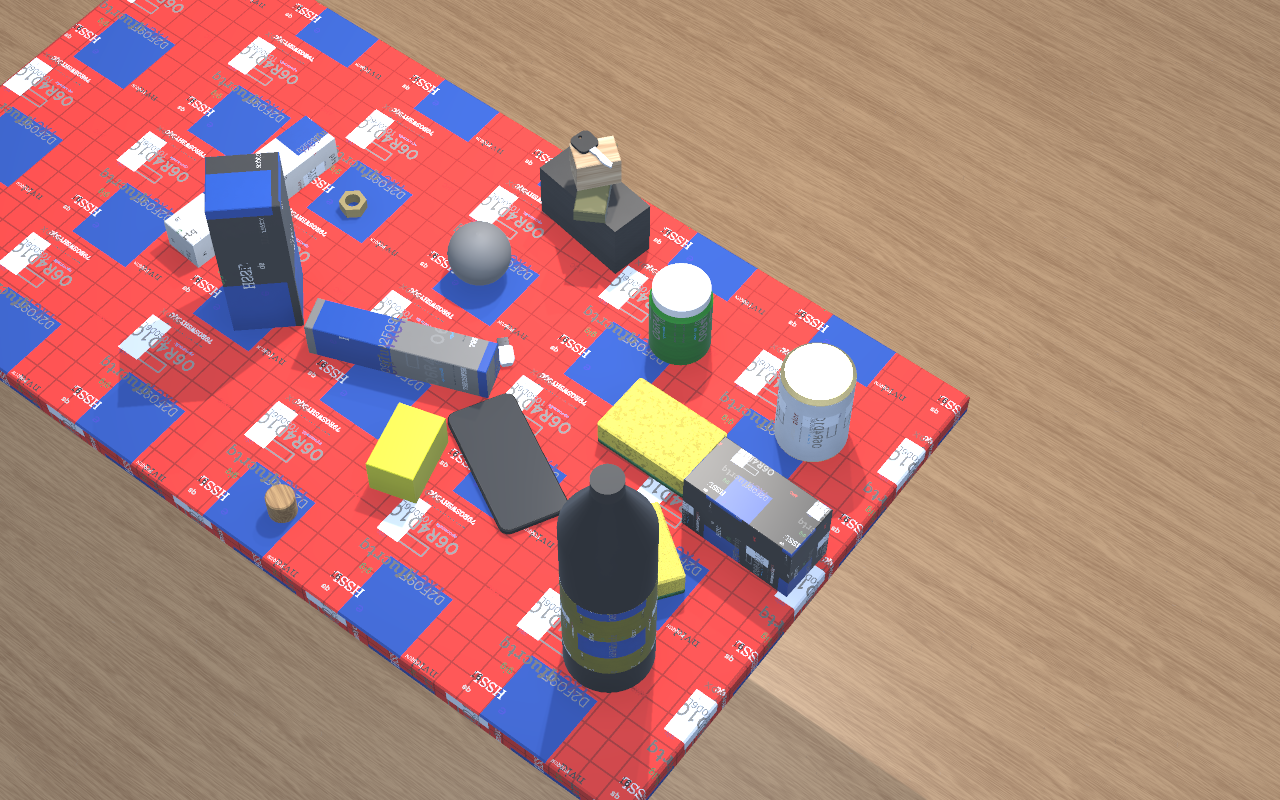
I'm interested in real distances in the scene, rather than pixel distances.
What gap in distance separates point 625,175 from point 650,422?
108.0cm

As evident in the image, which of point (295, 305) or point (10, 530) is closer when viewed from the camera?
point (295, 305)

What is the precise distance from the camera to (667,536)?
2170mm

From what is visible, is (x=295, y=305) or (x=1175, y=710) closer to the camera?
(x=295, y=305)

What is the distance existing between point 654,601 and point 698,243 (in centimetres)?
51.6

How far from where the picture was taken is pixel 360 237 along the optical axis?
7.896ft

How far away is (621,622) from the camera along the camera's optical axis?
6.568 feet

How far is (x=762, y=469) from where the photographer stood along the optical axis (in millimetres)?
2155

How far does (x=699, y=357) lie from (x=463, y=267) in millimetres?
260

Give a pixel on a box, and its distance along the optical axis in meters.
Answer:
(402, 347), 2.272 meters

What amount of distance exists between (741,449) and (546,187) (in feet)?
1.306

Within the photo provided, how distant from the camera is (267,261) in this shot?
2247 millimetres

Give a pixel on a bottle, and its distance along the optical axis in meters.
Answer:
(608, 582), 1.937 meters

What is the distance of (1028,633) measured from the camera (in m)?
2.861

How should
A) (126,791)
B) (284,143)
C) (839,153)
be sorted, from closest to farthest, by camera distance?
(284,143) → (126,791) → (839,153)

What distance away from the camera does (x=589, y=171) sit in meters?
2.307

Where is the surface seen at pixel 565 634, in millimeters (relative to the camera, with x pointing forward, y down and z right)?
(2070, 214, -68)

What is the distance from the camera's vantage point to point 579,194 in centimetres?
232.7

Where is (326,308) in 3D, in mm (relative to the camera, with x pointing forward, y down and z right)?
(2298, -93, -318)
